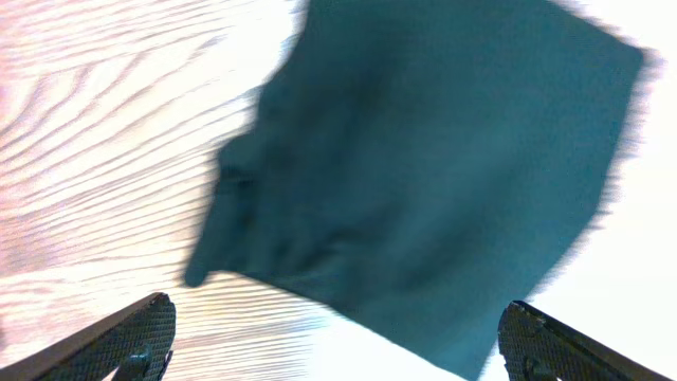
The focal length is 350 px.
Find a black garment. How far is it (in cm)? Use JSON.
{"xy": [415, 168], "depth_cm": 21.4}
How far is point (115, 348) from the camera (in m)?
0.071
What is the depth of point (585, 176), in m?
0.211
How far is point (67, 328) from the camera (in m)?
0.250
